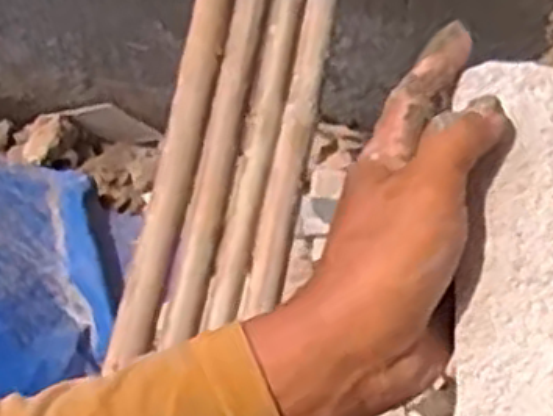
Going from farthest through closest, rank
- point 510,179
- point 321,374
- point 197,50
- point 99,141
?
point 99,141 > point 197,50 > point 510,179 > point 321,374

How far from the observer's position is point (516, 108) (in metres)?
0.41

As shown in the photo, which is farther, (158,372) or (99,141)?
(99,141)

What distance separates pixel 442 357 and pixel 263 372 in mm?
69

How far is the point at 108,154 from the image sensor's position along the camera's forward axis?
9.110 ft

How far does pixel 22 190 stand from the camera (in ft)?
8.53

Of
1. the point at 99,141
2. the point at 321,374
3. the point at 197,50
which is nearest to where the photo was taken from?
the point at 321,374

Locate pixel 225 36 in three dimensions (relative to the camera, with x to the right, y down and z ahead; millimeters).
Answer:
(-74, -249, 1482)

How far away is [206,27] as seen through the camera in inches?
58.66

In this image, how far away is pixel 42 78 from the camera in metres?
2.67

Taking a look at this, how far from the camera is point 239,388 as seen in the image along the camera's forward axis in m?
0.35

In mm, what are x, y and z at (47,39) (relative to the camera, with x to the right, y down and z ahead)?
(-557, -409, 2472)

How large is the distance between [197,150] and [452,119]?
1.08 m

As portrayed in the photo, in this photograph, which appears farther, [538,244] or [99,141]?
[99,141]

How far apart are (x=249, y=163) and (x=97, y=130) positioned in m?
1.44

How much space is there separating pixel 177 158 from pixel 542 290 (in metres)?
1.08

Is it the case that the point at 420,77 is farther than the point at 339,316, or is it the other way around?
the point at 420,77

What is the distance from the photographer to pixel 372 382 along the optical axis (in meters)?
0.36

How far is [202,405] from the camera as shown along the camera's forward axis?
1.164 feet

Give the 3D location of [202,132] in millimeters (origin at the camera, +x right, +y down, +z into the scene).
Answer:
(-107, -109, 1469)

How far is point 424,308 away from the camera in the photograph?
0.36 metres

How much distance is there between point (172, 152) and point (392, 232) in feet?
3.55
